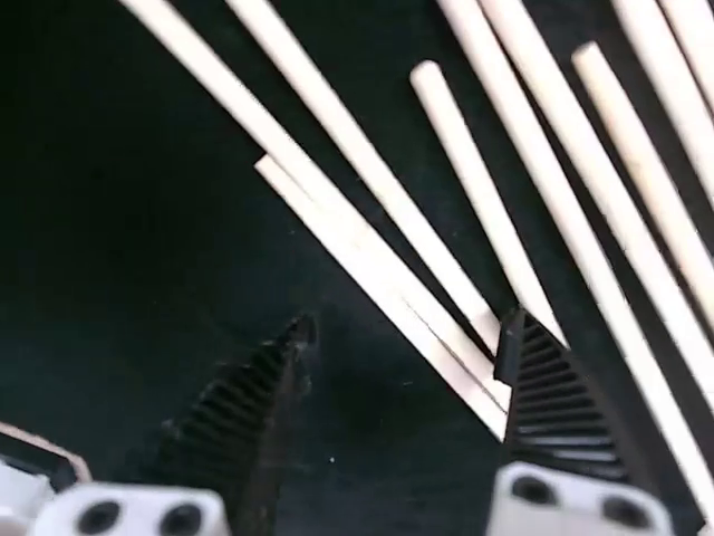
Prompt: Compute the depth of the surface at (532, 25) in camera coordinates. Use a full sentence.
Response: In this image, the depth of the surface at (532, 25) is roughly 3.8 inches.

Prompt: depth check: the surface at (34, 432) vs the surface at (673, 51), which is farther
Use a full sentence.
Response: Between the surface at (34, 432) and the surface at (673, 51), the greater distance from the camera belongs to the surface at (34, 432).

Prompt: closer to camera: the surface at (397, 385) or the surface at (195, 463)? Use a full sentence.
Response: Looking at the surface at (397, 385) and the surface at (195, 463), what sits nearer the lens is the surface at (195, 463).

Prompt: how far the surface at (397, 385) from the surface at (532, 25)
Use a full sentence.
Response: The straight-line distance between the surface at (397, 385) and the surface at (532, 25) is 3.8 inches.

Prompt: How far is the surface at (673, 51) from the surface at (688, 41)? Use a full sentence.
Response: Taking depth into account, the surface at (673, 51) and the surface at (688, 41) are 0.1 inches apart.

Prompt: Next, the distance between the surface at (34, 432) and the surface at (195, 463). Use a full sentence.
Response: The distance from the surface at (34, 432) to the surface at (195, 463) is 4.2 inches.

Prompt: Work out how far the surface at (609, 203) is from the camera's viewpoint. Use a full sentence.
Response: Along the camera's viewing axis, the surface at (609, 203) is 4.5 inches out.

